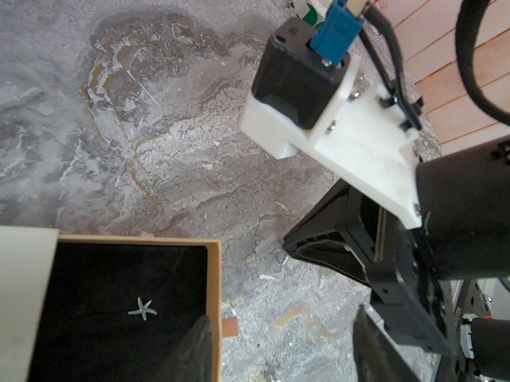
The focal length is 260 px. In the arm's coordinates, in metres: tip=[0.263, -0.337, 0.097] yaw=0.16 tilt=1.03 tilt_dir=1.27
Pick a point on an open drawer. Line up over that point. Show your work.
Open drawer: at (214, 280)
Where the gripper would land: (200, 312)
Gap right in the picture ≈ -0.006 m (as if seen from straight overhead; perspective puts the point's pixel right of the landing spot)
Gap up in the picture ≈ 0.015 m
Picture right, in the arm's axes = (cos(yaw), sin(yaw)) = (cos(0.16), sin(0.16)) = (0.987, 0.159)
Picture up, in the arm's axes = (-sin(yaw), cos(yaw)) = (-0.159, 0.987)
Move = gap right × picture right + gap up × picture up = -0.006 × (0.987, 0.159) + 0.015 × (-0.159, 0.987) = (-0.008, 0.014) m
New position = tip + move = (0.263, -0.337) + (-0.008, 0.014) = (0.255, -0.323) m
Length of the move = √((-0.008)² + 0.014²) = 0.016 m
Lined up to begin with (within 0.02 m)? 0.016 < 0.02, so yes
